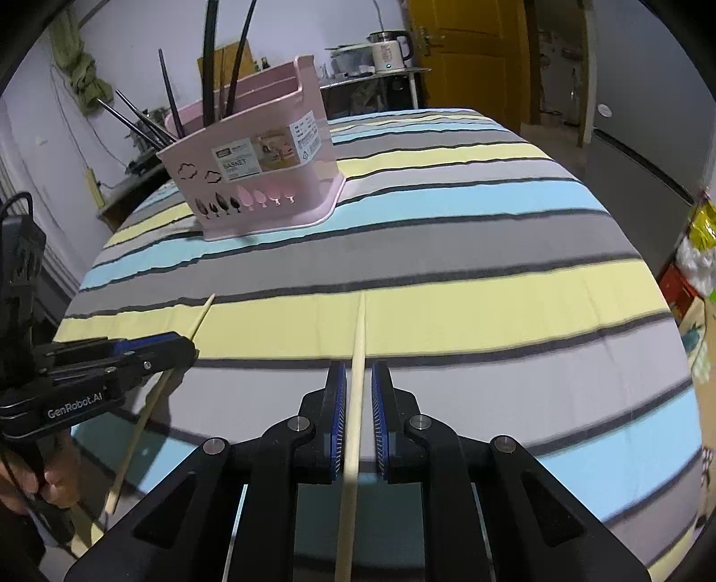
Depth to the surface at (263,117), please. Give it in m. 0.151
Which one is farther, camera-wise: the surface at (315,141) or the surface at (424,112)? surface at (424,112)
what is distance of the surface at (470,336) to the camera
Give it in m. 0.131
